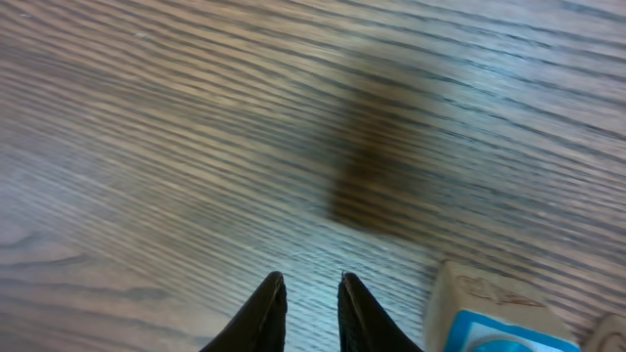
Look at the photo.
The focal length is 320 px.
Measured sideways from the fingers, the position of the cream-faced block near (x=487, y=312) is 5.1 centimeters right.
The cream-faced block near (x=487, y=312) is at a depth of 9.0 centimeters.
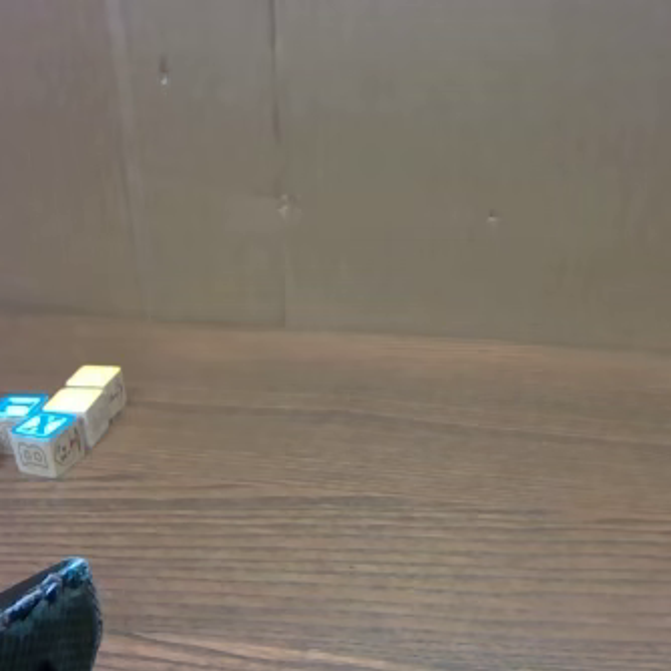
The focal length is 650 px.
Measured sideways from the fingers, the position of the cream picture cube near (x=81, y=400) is 22.5 centimeters left.
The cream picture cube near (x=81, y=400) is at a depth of 44.2 centimeters.
